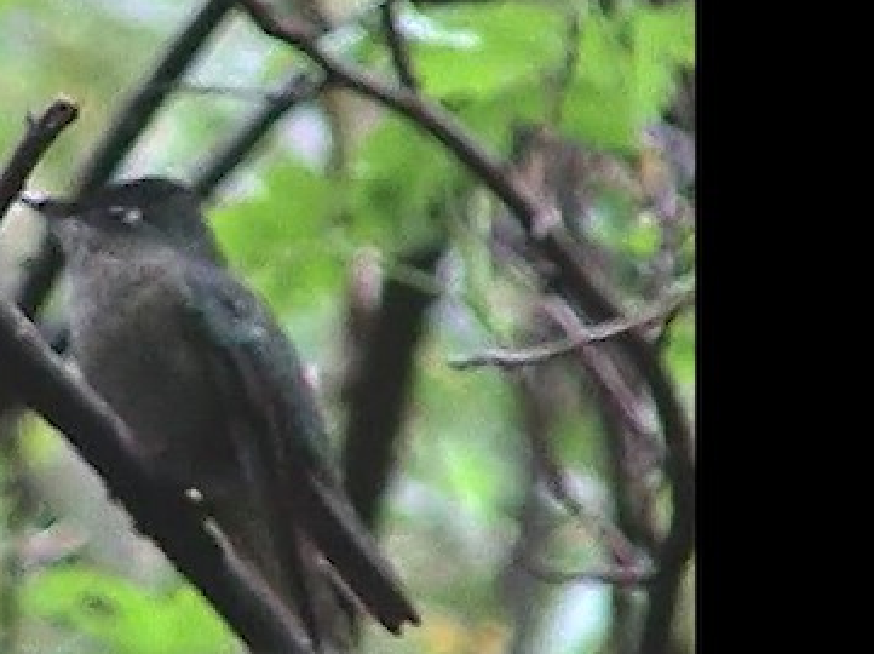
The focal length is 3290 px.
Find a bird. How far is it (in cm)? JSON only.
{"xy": [219, 400], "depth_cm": 57.9}
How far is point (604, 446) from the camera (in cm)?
59.5
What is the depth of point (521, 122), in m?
0.559
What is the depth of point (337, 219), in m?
0.565
